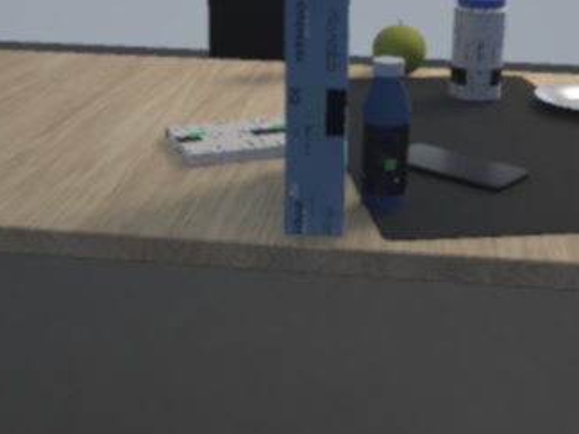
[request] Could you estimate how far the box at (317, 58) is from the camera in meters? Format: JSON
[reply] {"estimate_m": 0.79}
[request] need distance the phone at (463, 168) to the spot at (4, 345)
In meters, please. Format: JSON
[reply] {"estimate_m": 1.71}
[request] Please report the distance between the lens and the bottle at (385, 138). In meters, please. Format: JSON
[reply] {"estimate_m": 0.88}
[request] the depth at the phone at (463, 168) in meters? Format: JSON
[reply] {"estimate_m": 1.01}
